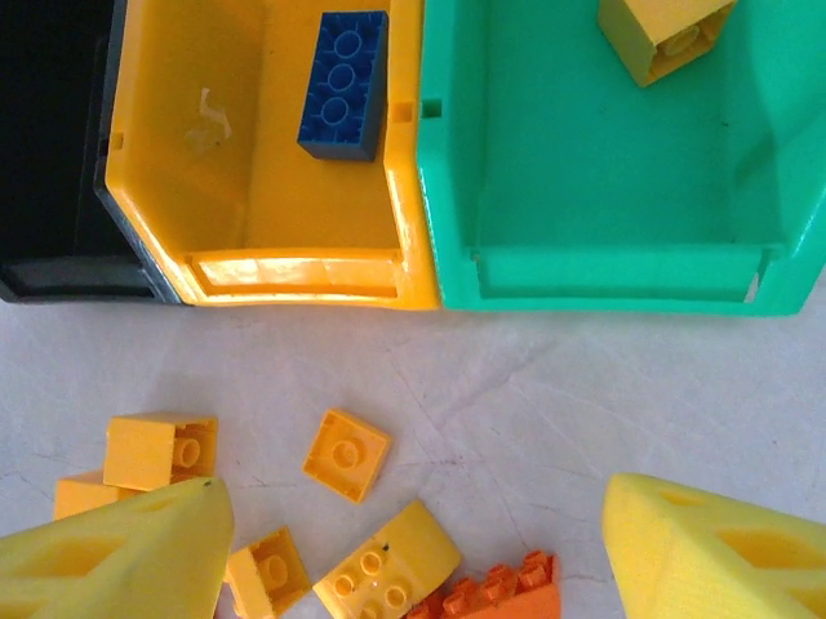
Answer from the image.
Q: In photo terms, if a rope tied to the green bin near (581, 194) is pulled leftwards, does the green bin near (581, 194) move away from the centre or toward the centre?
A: toward the centre
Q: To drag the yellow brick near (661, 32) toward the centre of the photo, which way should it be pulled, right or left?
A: left
